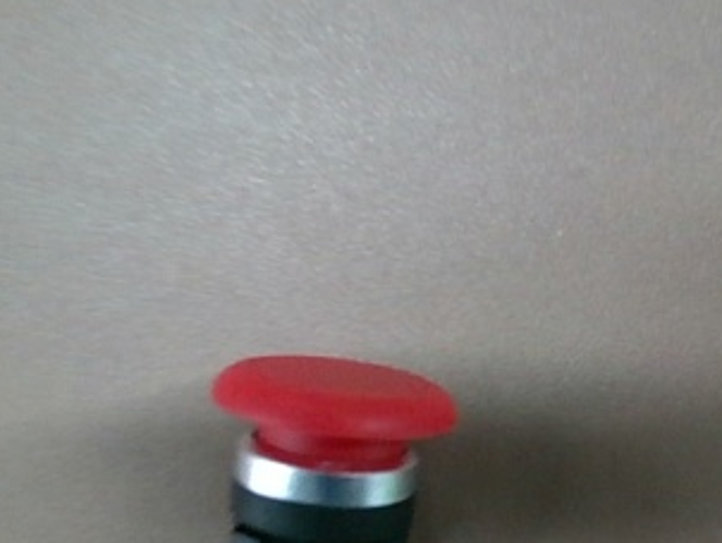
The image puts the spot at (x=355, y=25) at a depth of 7 inches.
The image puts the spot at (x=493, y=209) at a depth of 6 inches.
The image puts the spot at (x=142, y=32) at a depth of 7 inches.
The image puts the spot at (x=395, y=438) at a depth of 6 inches.
